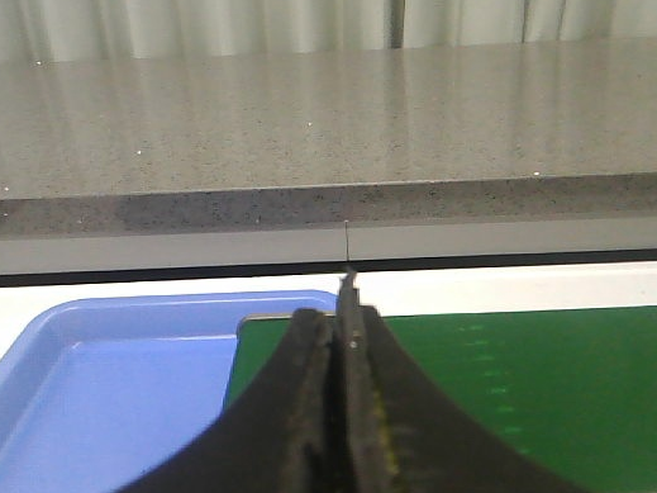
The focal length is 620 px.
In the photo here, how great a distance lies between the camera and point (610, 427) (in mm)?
337

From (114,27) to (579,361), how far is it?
1.031 m

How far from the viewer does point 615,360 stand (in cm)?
38.1

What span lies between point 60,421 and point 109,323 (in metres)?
0.094

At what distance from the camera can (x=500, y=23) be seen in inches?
43.53

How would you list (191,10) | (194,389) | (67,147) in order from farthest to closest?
(191,10) > (67,147) > (194,389)

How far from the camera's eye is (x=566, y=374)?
37.4 centimetres

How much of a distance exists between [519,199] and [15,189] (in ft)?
1.570

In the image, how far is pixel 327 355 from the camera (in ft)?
0.351

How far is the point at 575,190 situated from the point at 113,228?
43.6 cm

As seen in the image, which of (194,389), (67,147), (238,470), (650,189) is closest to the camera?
(238,470)

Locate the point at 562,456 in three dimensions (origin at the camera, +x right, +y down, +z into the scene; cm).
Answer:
(11.8, 10.5, 32.2)

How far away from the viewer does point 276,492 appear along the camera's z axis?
0.212ft

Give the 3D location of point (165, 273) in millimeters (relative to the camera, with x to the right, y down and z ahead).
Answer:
(-163, 26, 626)

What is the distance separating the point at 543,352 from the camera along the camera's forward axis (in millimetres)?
391

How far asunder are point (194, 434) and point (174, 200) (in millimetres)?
230

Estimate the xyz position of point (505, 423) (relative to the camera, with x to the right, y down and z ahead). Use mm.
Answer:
(96, 95, 344)

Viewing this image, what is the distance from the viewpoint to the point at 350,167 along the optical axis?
1.991 ft

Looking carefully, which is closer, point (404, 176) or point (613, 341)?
point (613, 341)

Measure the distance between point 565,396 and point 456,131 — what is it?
0.405m

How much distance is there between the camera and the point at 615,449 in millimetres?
324

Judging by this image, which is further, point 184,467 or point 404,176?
point 404,176

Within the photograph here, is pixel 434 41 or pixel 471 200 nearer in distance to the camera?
pixel 471 200
